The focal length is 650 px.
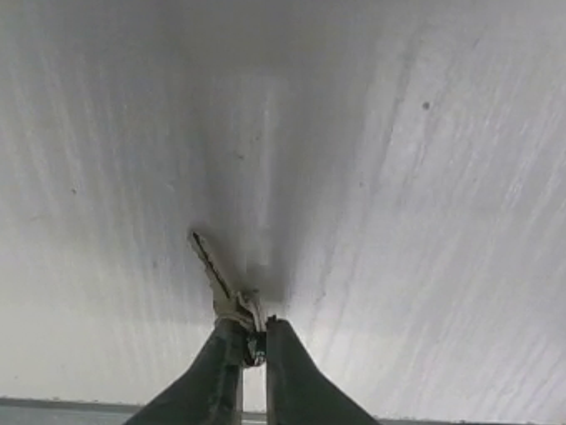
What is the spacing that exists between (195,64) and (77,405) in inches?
5.42

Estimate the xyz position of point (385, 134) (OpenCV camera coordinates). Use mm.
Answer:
(17, -13, 110)

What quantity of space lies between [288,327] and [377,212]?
0.102 feet

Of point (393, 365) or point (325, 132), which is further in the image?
point (393, 365)

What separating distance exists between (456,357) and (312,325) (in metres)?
0.040

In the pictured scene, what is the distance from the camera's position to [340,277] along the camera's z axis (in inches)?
5.54

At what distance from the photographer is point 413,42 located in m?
0.098

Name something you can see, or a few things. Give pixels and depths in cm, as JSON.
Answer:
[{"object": "small key", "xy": [218, 270], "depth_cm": 14.0}]

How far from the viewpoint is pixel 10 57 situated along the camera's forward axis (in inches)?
3.96

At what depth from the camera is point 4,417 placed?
0.680 feet

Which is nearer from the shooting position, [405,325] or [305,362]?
[305,362]

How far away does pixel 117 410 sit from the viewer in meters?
0.200

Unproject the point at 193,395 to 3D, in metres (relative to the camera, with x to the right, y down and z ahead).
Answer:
(-0.013, 0.027, 0.095)

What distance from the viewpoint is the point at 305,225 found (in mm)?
129

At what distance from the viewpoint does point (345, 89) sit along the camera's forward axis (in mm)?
104

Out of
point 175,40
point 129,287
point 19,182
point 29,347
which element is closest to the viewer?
point 175,40

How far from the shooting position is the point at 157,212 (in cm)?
12.7

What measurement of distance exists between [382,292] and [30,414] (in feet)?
0.427
